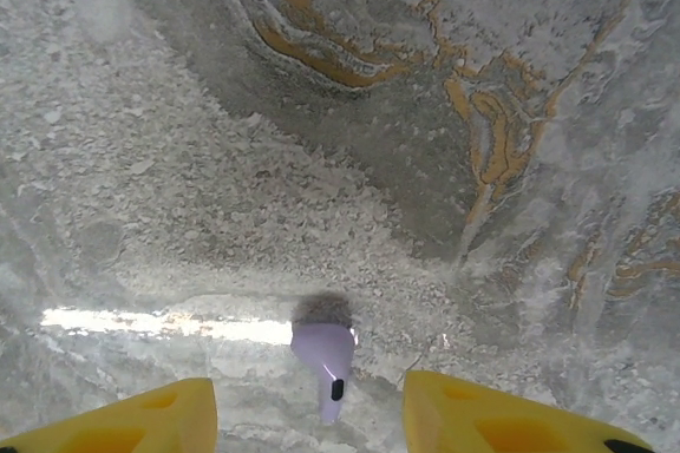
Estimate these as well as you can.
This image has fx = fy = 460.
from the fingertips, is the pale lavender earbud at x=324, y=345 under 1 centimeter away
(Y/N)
N.
